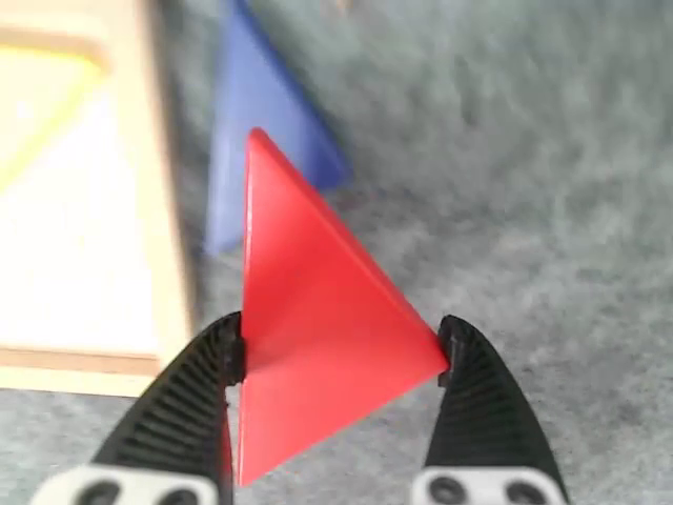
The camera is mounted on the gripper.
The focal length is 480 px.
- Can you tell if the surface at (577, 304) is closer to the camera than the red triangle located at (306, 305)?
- no
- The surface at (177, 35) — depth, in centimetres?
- Looks like 11.6 centimetres.
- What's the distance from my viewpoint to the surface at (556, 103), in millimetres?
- I'd say 120 millimetres.
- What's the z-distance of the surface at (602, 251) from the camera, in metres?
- That's 0.137 metres.
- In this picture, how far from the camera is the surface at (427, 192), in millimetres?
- The camera is 132 millimetres from the surface at (427, 192).
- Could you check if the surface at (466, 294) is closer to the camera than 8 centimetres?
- no
